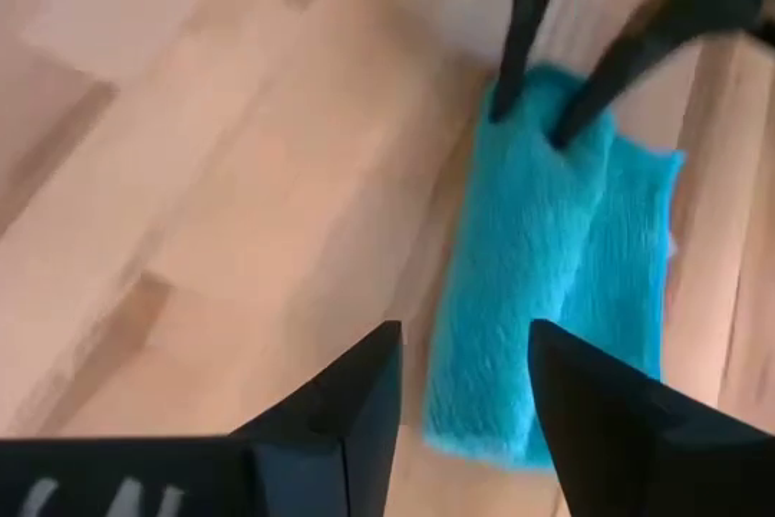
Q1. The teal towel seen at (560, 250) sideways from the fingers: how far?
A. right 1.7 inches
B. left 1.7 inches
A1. A

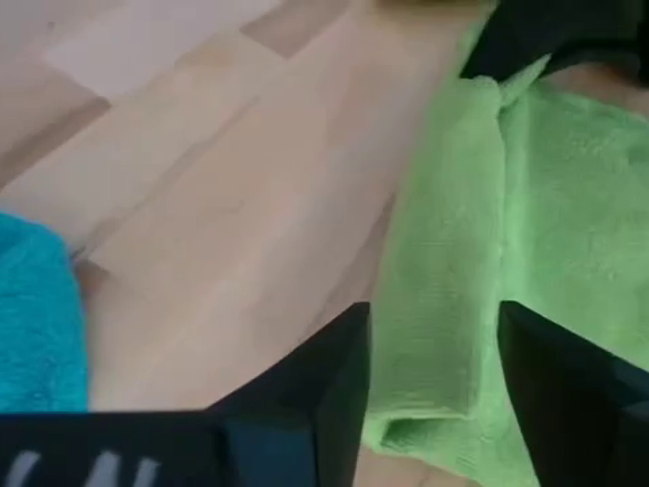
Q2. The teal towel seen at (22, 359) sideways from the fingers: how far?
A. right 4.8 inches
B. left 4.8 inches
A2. B

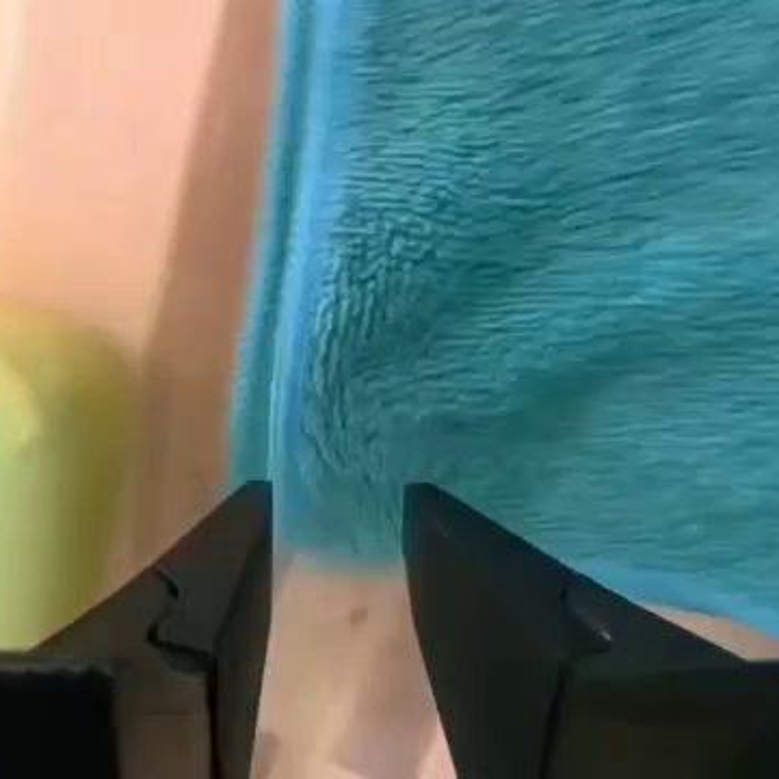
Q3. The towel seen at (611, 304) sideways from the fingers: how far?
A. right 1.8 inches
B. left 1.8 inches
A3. A

